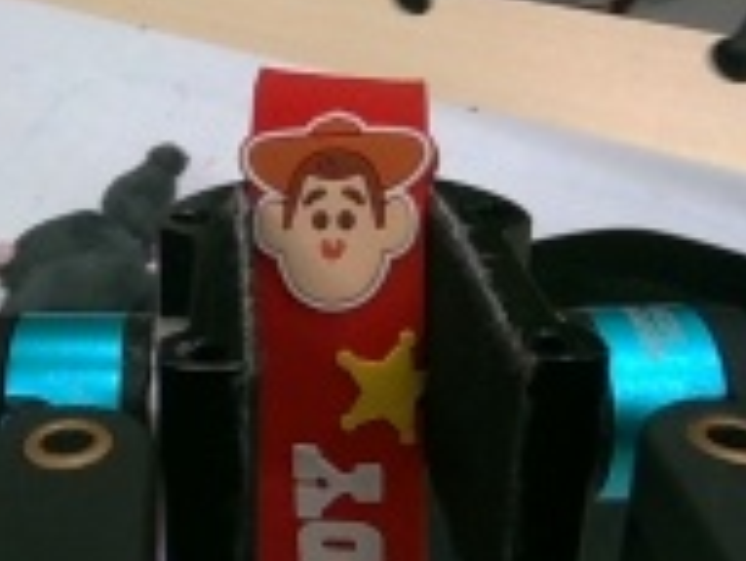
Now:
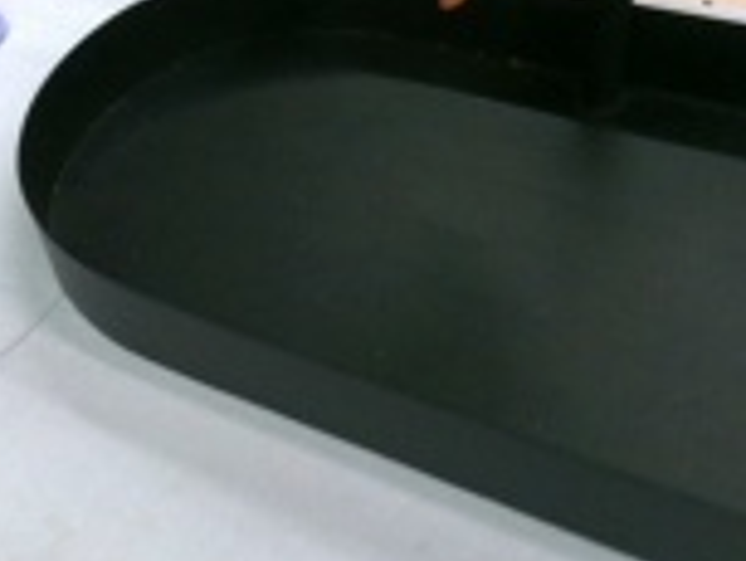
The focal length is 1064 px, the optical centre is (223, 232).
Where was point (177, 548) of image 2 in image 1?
out of view
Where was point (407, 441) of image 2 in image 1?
out of view
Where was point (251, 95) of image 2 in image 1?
hidden
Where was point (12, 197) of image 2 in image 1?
hidden
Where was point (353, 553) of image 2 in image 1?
out of view
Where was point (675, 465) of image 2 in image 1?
out of view
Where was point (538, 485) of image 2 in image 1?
out of view
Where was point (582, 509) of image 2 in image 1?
out of view
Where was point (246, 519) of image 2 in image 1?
out of view
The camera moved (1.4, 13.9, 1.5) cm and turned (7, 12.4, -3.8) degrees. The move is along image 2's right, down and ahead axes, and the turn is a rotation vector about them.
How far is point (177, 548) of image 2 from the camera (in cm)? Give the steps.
In image 1: out of view, so can't triangulate
Depth ≈ 23.9 cm
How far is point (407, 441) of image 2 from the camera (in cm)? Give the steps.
In image 1: out of view, so can't triangulate
Depth ≈ 23.7 cm
